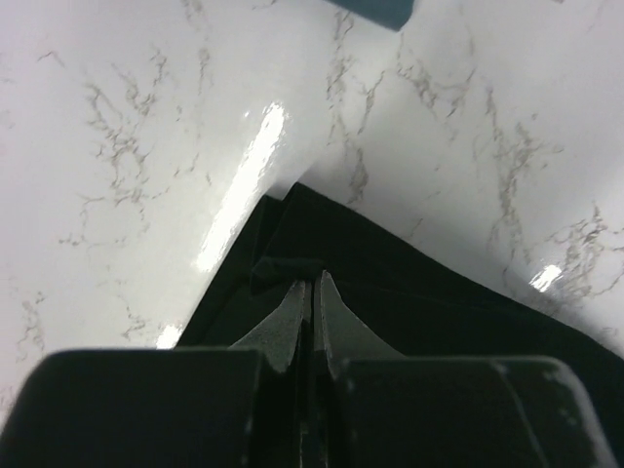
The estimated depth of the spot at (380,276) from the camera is 26.7 centimeters.
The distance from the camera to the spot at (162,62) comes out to 22.6 centimeters.
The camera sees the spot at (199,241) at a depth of 26.5 centimeters.
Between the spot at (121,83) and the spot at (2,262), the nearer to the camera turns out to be the spot at (121,83).
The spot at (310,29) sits 21.5 centimeters from the camera.
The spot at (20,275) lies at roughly 28.4 centimeters from the camera.
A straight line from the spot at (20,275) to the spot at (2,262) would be 1.5 centimeters long.
